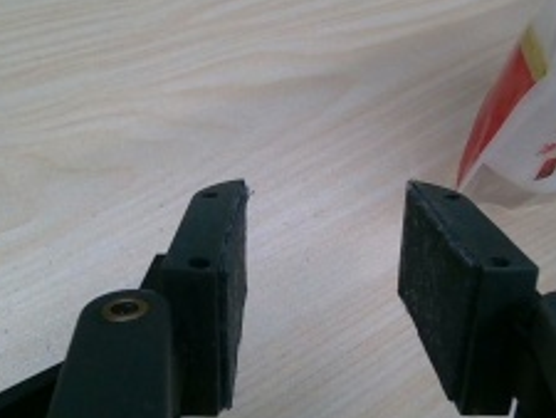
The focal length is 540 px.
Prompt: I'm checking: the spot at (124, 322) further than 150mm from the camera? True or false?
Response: False.

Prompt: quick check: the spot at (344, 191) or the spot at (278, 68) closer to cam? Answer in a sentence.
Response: Pretty sure it's the spot at (344, 191).

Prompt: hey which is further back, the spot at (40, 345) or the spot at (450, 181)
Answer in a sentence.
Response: That's the spot at (450, 181).

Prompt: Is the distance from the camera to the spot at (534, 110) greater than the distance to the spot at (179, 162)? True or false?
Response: False.

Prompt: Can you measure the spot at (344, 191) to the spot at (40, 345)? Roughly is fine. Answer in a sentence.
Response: My estimate is 103mm.

